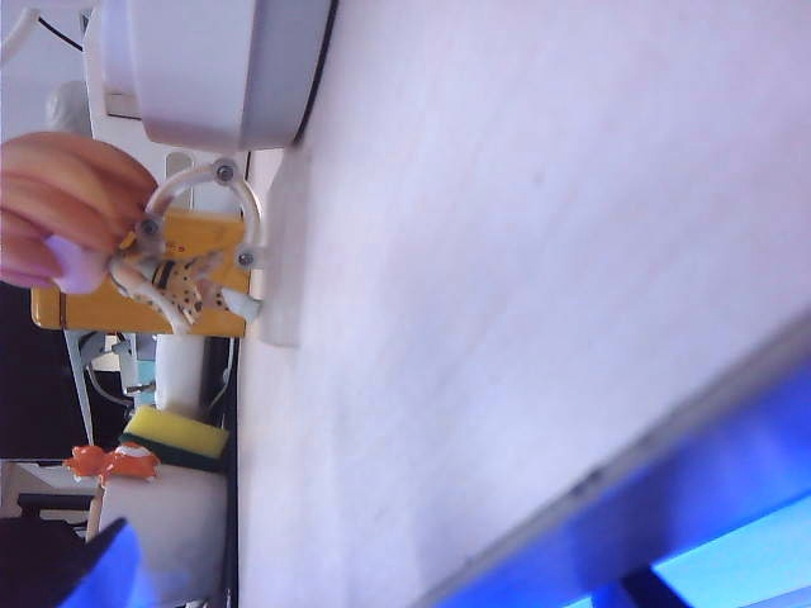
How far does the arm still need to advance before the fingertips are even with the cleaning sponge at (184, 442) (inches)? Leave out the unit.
9.4
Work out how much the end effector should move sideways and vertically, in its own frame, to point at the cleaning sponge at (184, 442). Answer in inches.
left: 6.4, then down: 8.9
